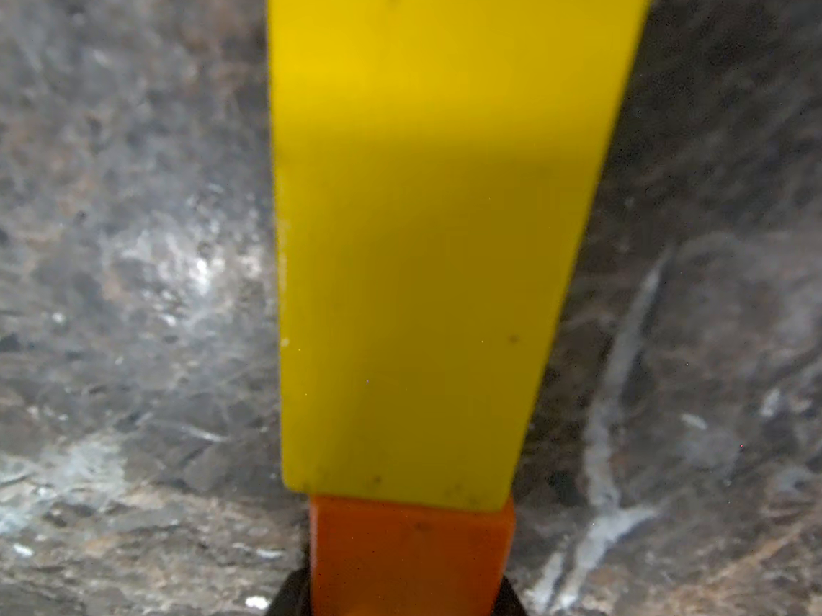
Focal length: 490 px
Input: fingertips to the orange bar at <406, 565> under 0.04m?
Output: Yes.
